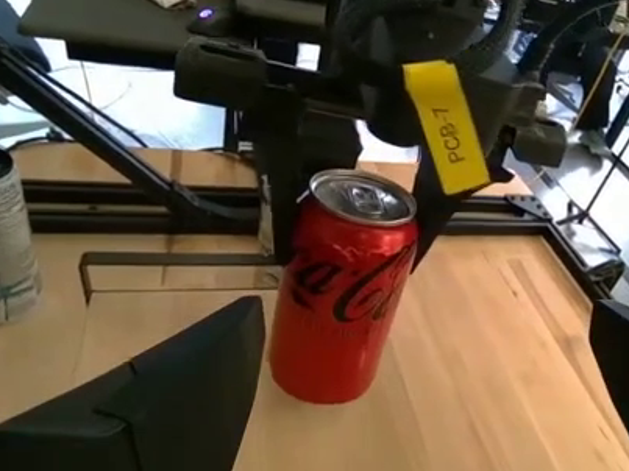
| nearer the camera, the point at (x=453, y=236) or the point at (x=597, y=147) | The point at (x=453, y=236). |
| nearer the camera, the point at (x=553, y=262) or the point at (x=19, y=337) | The point at (x=19, y=337). |
| nearer the camera, the point at (x=225, y=183) or the point at (x=219, y=359) | The point at (x=219, y=359). |
| distance between the point at (x=19, y=337) and the point at (x=453, y=236) | 52 cm. |
| distance between the point at (x=553, y=262) and the point at (x=219, y=359) | 71 cm. |
| the point at (x=175, y=44) depth | 90 cm. |
